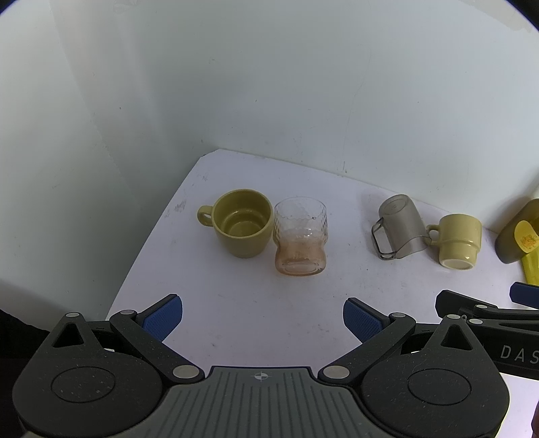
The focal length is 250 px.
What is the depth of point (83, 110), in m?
0.545
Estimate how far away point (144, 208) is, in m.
0.987
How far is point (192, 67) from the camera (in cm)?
39.0
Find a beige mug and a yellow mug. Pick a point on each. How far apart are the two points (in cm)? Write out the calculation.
Beige mug: at (459, 231), depth ≈ 33.0 cm
Yellow mug: at (240, 218), depth ≈ 41.6 cm
Difference across the image ≈ 36.5 cm
Depth difference = 41.6 − 33.0 = 8.6 cm
Distance = √(difference across the image² + depth difference²) = √(36.5² + 8.6²) = 37.5 cm
